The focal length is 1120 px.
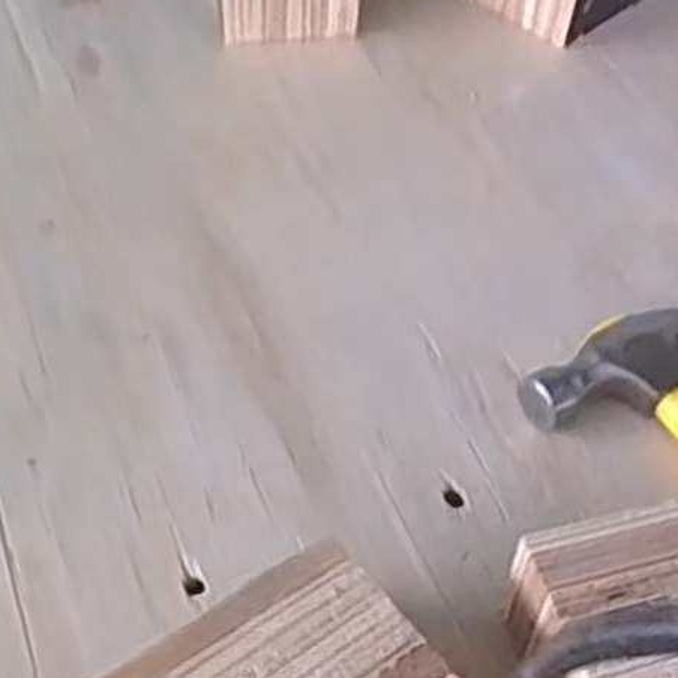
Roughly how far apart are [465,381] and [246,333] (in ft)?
0.39

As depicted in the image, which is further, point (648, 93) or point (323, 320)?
point (648, 93)

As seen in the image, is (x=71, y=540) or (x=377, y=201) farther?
(x=377, y=201)

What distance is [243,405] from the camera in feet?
1.86

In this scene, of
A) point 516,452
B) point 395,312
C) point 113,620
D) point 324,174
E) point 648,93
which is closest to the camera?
point 113,620

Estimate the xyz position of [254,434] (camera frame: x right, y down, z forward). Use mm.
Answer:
(-42, 48, 557)

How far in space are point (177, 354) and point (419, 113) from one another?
24.8 cm

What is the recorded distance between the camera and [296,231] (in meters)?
0.65

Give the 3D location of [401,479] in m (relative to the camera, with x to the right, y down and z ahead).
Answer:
(0.030, 0.068, 0.541)

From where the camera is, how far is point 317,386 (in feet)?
1.90

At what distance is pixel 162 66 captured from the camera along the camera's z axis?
0.76 meters

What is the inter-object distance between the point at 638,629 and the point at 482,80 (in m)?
0.52

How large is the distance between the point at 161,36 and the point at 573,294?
13.65 inches

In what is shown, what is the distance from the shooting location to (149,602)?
492 mm

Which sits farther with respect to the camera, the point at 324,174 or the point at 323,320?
the point at 324,174

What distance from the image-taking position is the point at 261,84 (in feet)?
2.47

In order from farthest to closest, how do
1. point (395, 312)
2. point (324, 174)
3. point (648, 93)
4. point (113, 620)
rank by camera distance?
point (648, 93) > point (324, 174) > point (395, 312) > point (113, 620)

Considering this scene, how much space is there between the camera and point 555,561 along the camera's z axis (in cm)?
44.1

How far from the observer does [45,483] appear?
53.1cm

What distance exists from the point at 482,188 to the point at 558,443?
0.19 meters

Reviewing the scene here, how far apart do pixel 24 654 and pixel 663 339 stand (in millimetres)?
342

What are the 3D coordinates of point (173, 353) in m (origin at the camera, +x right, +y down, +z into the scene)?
(-0.087, 0.008, 0.591)

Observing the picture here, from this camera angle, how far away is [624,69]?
0.77 metres
